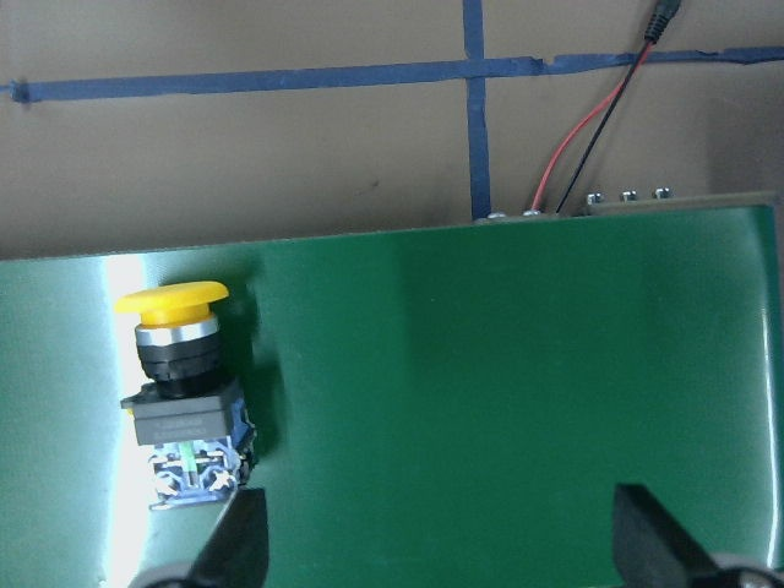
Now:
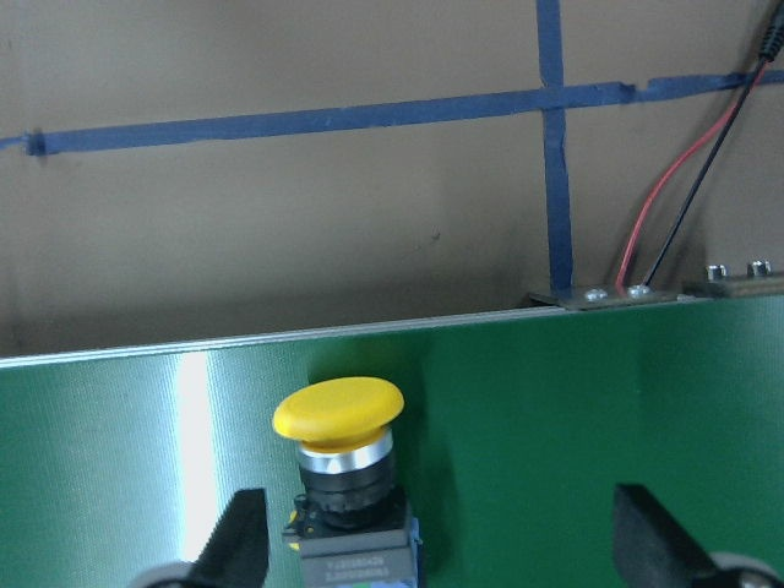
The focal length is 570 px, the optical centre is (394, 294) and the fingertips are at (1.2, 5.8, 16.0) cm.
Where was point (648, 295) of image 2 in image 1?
[537, 216]
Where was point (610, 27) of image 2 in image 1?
[523, 11]
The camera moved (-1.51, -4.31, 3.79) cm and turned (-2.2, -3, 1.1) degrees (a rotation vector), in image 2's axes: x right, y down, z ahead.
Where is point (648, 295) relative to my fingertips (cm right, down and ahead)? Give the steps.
Match in image 1: (537, 216)
Lens distortion: small
Without the rotation = (537, 216) rotated by (2.2, 3, -1.1) degrees = (568, 189)
Disparity in y = 189 - 295 = -106 px
Pixels from centre = 189 - 294 = -105 px
Depth = (focal length * move down - pixels from centre * move ahead) / disparity = (570 * (-4.31) - (-105) * 3.79) / (-106) = (-2456.7 - (-397.95)) / (-106) = -2058.75 / (-106) = 19.4 cm
Right of the camera = (x - centre x) * depth / focal length = (648 - 394) * 19.4 / 570 = 8.6 cm
Down from the camera = (y - centre y) * depth / focal length = (295 - 294) * 19.4 / 570 = 0.0 cm
Offset = (right, down, depth) - fingertips = (8.6, 0.0, 19.4) - (1.2, 5.8, 16.0) = (7.4, -5.8, 3.4) cm
Between the fingers? no
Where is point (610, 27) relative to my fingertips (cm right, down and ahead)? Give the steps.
Match in image 1: (523, 11)
Lens distortion: small
Without the rotation = (523, 11) rotated by (2.2, 3, -1.1) degrees = (552, -24)
Disparity in x = 552 - 610 = -58 px
Pixels from centre = 552 - 394 = 158 px
Depth = (focal length * move right - pixels from centre * move ahead) / disparity = (570 * (-1.51) - 158 * 3.79) / (-58) = (-860.7 - 598.82) / (-58) = -1459.52 / (-58) = 25.2 cm
Right of the camera = (x - centre x) * depth / focal length = (610 - 394) * 25.2 / 570 = 9.5 cm
Down from the camera = (y - centre y) * depth / focal length = (27 - 294) * 25.2 / 570 = -11.8 cm
Offset = (right, down, depth) - fingertips = (9.5, -11.8, 25.2) - (1.2, 5.8, 16.0) = (8.3, -17.6, 9.2) cm
Between the fingers? no
